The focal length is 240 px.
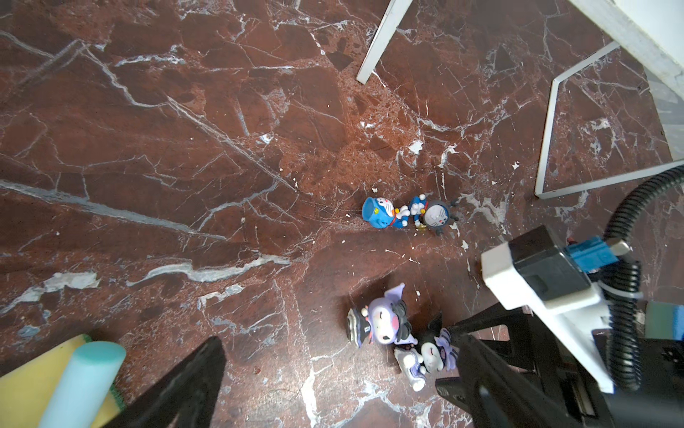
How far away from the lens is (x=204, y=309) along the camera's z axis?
201 mm

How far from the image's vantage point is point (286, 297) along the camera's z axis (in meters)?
0.222

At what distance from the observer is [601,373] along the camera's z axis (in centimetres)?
14.1

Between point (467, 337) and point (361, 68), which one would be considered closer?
point (467, 337)

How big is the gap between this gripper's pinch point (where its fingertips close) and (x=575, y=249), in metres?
0.144

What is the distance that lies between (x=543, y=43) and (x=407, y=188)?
0.371 m

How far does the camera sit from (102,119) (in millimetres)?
204

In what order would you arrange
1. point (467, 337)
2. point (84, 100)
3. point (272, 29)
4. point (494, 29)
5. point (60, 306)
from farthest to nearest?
1. point (494, 29)
2. point (272, 29)
3. point (84, 100)
4. point (60, 306)
5. point (467, 337)

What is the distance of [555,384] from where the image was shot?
15.4 cm

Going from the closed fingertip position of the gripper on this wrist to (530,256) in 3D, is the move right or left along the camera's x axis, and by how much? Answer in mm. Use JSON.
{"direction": "right", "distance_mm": 109}

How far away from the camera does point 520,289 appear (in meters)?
0.143

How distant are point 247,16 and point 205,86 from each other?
91 mm

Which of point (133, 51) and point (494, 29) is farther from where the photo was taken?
point (494, 29)

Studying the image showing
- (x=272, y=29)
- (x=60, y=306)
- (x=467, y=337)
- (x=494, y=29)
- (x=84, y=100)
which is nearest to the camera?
(x=467, y=337)

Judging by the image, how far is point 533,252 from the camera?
137mm

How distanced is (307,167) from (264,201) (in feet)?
0.179

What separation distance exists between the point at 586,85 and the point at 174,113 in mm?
619

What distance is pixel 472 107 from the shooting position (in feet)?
1.075

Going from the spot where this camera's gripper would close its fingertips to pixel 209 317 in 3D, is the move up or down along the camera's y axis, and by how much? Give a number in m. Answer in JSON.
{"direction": "down", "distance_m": 0.031}

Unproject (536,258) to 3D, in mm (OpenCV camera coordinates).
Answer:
(110, 24, 134)

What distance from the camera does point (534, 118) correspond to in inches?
14.20

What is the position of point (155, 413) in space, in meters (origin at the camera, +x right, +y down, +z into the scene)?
(-0.048, 0.049, 0.062)

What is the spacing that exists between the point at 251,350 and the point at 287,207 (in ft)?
0.401

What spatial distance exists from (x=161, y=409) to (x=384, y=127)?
27.9 centimetres

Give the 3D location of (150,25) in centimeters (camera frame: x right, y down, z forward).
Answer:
(-18.1, -16.6, 22.7)

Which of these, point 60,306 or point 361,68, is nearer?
point 60,306

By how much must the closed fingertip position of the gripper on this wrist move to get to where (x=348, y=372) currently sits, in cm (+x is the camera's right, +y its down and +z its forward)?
(0.8, 8.9, 13.2)
